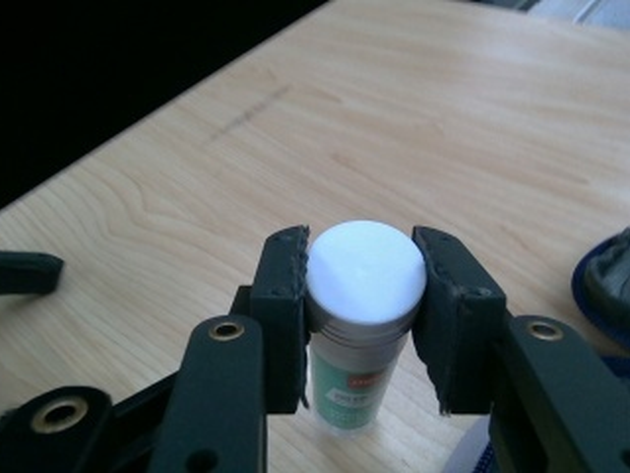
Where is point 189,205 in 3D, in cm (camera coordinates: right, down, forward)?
(-8.0, -1.9, 27.4)

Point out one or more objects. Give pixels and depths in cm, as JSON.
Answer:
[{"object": "small tube", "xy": [365, 282], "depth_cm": 8.7}]

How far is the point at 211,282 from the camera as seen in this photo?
231 millimetres

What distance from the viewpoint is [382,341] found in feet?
0.286

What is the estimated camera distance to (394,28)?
391 millimetres

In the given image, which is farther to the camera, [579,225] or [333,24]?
[333,24]

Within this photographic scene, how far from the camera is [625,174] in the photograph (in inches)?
9.49

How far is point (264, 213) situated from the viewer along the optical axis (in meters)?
0.259

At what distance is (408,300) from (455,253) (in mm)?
16

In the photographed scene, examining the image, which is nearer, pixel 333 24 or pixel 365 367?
pixel 365 367

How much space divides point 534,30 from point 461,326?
1.234ft

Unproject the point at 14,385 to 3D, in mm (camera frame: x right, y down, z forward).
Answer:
(-147, 73, 210)

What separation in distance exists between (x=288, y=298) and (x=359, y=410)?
0.236ft

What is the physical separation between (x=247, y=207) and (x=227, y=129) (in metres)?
0.090

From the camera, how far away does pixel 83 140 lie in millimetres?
483

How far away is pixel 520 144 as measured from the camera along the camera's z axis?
0.882 feet

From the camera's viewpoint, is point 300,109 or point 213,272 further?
point 300,109

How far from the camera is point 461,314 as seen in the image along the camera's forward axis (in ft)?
0.240
